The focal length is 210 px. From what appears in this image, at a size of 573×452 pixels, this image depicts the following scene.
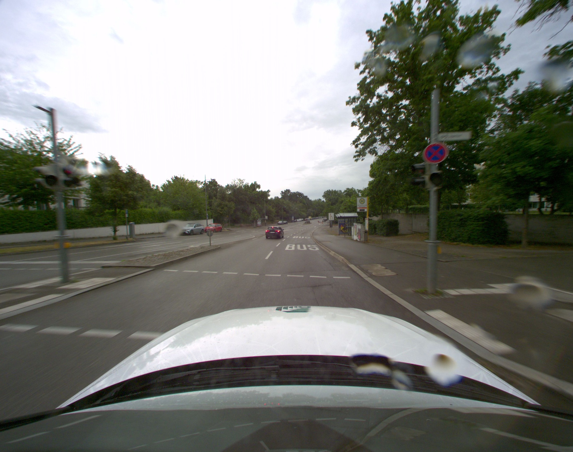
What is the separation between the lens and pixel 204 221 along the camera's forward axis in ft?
154

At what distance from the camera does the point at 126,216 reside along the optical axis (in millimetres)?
27144

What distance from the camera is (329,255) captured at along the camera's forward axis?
35.3ft

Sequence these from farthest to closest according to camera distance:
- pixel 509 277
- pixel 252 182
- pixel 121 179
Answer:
pixel 252 182, pixel 121 179, pixel 509 277

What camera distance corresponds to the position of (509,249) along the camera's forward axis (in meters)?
9.33

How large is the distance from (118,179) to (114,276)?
17.1m

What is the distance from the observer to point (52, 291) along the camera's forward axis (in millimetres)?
4599

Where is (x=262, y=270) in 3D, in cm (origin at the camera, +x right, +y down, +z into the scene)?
(-95, 150, 718)

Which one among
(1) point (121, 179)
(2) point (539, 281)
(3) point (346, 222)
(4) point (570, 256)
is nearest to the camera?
(2) point (539, 281)

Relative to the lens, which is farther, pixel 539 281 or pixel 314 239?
pixel 314 239

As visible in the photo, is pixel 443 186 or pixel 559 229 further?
pixel 443 186

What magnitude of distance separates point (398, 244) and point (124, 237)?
25.9m

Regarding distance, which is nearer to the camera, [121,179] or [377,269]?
[377,269]

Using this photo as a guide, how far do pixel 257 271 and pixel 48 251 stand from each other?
1557 cm

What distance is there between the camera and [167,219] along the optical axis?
35.2m

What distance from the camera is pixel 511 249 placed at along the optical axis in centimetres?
927

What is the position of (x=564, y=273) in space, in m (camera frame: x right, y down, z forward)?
(6.71, 1.18, 5.26)

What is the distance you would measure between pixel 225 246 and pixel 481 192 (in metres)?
15.4

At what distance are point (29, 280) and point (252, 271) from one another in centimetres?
604

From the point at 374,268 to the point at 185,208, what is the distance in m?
40.9

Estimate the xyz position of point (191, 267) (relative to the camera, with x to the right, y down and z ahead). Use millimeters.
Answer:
(-3485, 1481, 7550)

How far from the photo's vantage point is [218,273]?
21.9 feet

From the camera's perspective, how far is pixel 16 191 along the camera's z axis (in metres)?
17.8
